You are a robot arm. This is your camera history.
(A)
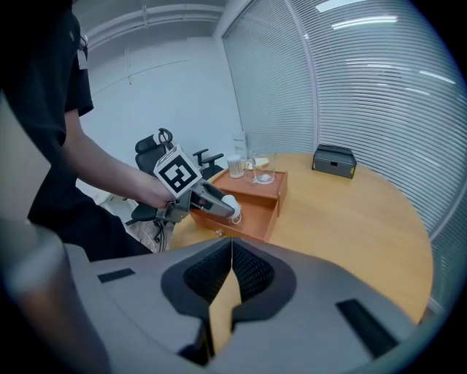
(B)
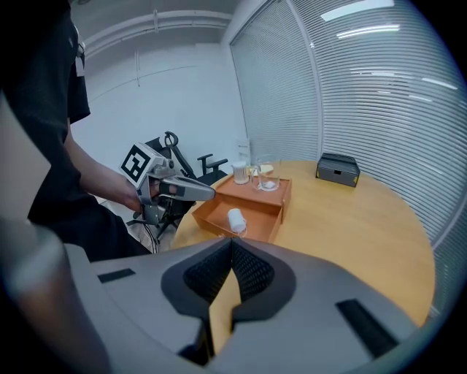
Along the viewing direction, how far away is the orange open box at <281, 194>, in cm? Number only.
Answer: 31.3
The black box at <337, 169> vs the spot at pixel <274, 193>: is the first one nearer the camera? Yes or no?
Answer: no
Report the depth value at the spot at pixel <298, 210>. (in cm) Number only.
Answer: 33.6
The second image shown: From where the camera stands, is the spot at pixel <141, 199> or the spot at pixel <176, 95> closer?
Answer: spot at pixel <141, 199>
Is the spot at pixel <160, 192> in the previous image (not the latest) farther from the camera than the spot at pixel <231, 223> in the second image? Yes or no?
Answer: no
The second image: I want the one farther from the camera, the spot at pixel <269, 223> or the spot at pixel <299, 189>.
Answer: spot at pixel <299, 189>
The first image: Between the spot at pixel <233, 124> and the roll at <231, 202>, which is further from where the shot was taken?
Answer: spot at pixel <233, 124>
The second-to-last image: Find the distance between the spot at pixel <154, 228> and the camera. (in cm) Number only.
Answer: 132.6
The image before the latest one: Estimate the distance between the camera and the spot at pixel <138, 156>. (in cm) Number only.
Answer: 113.4
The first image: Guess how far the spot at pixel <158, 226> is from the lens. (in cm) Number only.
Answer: 134.4
